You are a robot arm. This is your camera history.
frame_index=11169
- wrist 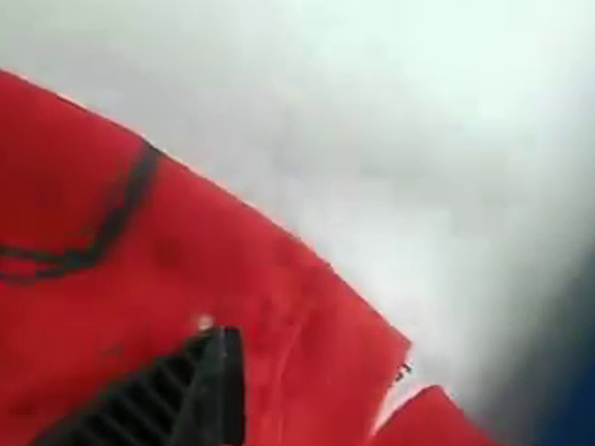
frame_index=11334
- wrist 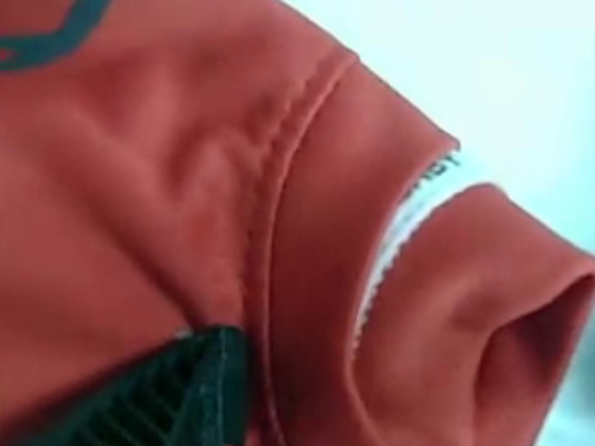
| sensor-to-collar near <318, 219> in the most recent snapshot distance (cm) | 12.6 |
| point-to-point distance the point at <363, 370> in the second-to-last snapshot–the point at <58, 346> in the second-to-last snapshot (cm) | 5.4 |
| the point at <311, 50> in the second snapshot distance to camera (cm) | 12.7 |
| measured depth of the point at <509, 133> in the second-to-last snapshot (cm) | 16.0 |
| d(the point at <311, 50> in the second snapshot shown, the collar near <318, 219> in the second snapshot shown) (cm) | 2.5 |
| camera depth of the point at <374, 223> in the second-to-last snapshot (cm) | 16.0 |
